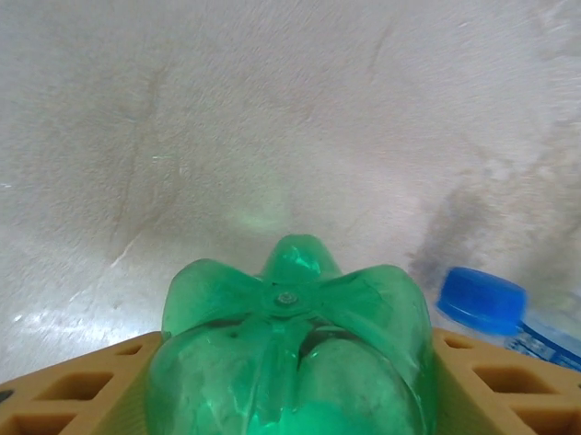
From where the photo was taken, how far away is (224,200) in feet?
0.40

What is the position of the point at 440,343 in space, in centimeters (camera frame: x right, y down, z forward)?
(3.4, 2.8, 8.1)

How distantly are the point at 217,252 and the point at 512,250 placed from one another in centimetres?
14.9

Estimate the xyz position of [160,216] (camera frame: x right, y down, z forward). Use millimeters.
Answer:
(-42, 0, 116)

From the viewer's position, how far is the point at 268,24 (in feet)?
0.36

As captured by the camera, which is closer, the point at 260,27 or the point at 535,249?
the point at 260,27

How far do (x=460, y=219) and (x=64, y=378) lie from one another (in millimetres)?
157

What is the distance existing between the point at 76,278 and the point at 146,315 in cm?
2.6

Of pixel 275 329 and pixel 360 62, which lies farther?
pixel 360 62

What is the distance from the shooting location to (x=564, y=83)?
161mm

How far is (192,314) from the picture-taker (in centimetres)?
7.2

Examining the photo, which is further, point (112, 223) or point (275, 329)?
point (112, 223)

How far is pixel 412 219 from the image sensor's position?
153mm

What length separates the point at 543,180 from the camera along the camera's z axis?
0.17 meters

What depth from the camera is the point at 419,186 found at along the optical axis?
14.9 centimetres

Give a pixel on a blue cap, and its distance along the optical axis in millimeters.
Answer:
(482, 302), 134 millimeters

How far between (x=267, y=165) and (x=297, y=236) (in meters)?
0.04

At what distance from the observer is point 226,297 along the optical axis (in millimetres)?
73
